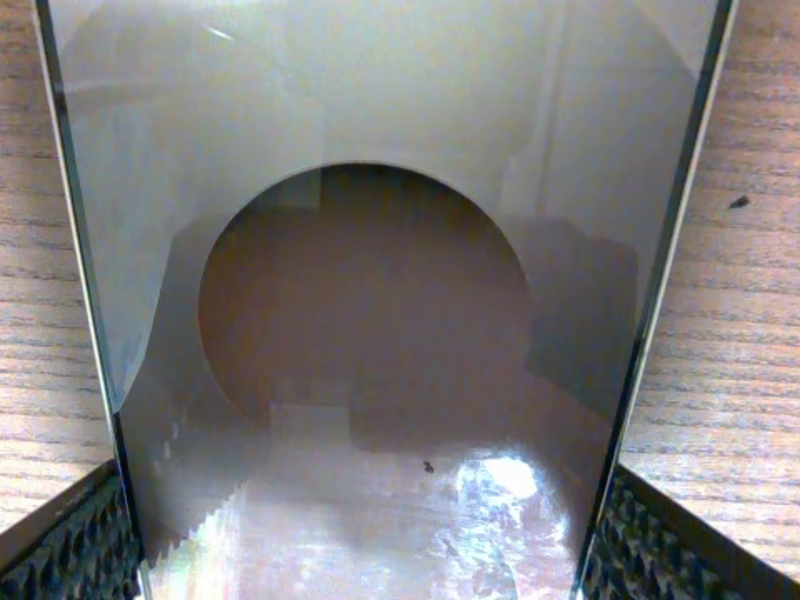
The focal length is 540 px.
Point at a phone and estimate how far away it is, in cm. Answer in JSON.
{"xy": [379, 175], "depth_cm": 7.1}
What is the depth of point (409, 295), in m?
0.077
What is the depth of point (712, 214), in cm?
7.6
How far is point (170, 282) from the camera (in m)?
0.076
